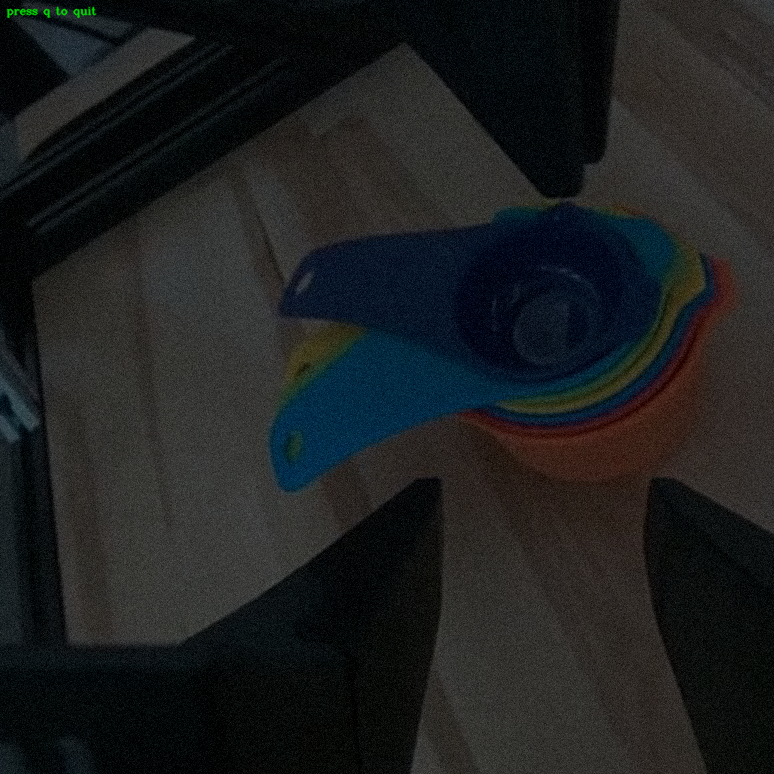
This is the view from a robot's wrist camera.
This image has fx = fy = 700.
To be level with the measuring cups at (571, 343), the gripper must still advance 10 centimetres.
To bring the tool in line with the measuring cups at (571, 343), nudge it right.
